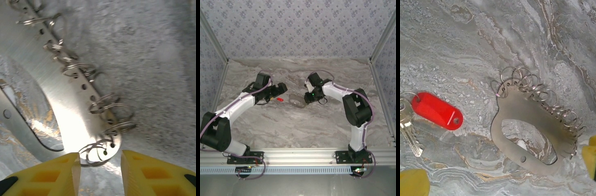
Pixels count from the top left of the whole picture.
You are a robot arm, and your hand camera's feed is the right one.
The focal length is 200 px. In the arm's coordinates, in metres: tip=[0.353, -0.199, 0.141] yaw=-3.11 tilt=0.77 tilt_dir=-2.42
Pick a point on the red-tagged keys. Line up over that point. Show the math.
Red-tagged keys: at (423, 110)
Going straight down, the gripper lands at: (449, 142)
Gap right in the picture: about -0.024 m
Gap up in the picture: about 0.032 m
Picture right, in the arm's axes = (cos(yaw), sin(yaw)) = (cos(-3.11), sin(-3.11)) = (-1.000, -0.032)
Picture up, in the arm's axes = (-sin(yaw), cos(yaw)) = (0.032, -1.000)
Move = gap right * picture right + gap up * picture up = -0.024 * (-1.000, -0.032) + 0.032 * (0.032, -1.000) = (0.025, -0.031) m
New position = tip + move = (0.353, -0.199) + (0.025, -0.031) = (0.378, -0.230) m
Distance to move = sqrt(0.025^2 + (-0.031)^2) = 0.040 m
Lined up already (within 0.02 m)? 0.040 >= 0.02, so no
